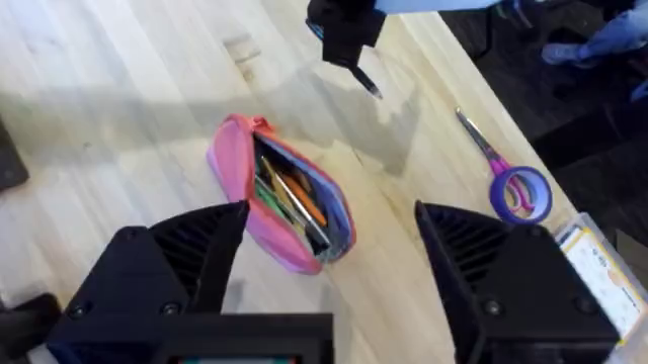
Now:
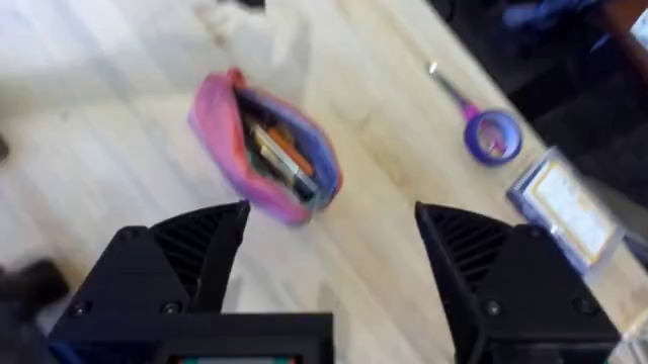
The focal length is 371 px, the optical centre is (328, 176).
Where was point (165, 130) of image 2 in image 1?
[182, 166]
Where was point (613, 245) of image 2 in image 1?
[645, 325]
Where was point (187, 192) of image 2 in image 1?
hidden
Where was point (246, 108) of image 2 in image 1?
[264, 153]
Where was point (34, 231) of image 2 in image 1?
[42, 261]
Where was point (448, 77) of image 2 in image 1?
[475, 127]
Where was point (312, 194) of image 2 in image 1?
[324, 246]
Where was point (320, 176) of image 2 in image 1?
[333, 227]
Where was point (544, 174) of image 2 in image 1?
[574, 240]
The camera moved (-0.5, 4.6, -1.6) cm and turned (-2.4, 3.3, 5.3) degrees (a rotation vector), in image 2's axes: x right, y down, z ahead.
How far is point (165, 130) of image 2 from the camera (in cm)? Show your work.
In image 1: (182, 166)
Lens distortion: small
With the camera's turn undone = (182, 166) rotated by (2.4, -3.3, -5.3) degrees = (156, 165)
Parallax in y = 165 - 130 = 35 px
Pixels from centre = 165 - 176 = -11 px
Depth = (focal length * move down - pixels from centre * move ahead) / parallax = (371 * 4.6 - (-11) * (-1.6)) / 35 = (1706.6 - 17.6) / 35 = 1689 / 35 = 48.3 cm
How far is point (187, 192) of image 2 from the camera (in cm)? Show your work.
In image 1: hidden, so can't triangulate
Estimated depth ~ 47.1 cm
